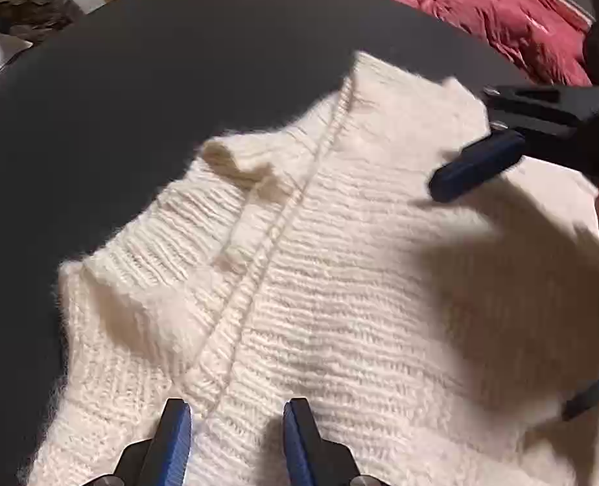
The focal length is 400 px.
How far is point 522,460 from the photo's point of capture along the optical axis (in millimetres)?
130

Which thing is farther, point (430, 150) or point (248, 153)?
point (430, 150)

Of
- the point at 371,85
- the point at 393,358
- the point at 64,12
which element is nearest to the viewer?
the point at 393,358

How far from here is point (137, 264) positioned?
0.160 meters

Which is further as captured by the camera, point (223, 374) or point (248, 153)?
point (248, 153)

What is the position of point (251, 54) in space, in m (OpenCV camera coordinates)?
(-0.035, -0.162, 0.312)

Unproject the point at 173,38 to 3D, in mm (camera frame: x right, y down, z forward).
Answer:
(-103, -186, 309)

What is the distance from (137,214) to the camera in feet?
0.602

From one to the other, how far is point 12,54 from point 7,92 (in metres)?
0.470

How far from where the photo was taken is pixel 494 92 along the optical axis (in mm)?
208

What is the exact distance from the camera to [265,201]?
0.196 m

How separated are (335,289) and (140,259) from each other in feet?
0.277

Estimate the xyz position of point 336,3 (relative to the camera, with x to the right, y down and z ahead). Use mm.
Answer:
(61, -322, 466)

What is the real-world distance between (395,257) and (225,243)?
79 millimetres

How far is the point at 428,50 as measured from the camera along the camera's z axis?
436 mm

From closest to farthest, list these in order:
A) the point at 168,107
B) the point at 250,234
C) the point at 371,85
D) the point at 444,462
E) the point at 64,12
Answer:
the point at 444,462 → the point at 250,234 → the point at 168,107 → the point at 371,85 → the point at 64,12

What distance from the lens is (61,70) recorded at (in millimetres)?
253

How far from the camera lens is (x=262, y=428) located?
126 millimetres

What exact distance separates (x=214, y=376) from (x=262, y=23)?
359mm

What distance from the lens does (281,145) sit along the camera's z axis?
0.753 ft

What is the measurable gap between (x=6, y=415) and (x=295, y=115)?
0.242 meters

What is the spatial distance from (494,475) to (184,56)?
338mm

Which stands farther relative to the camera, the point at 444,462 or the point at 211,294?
the point at 211,294
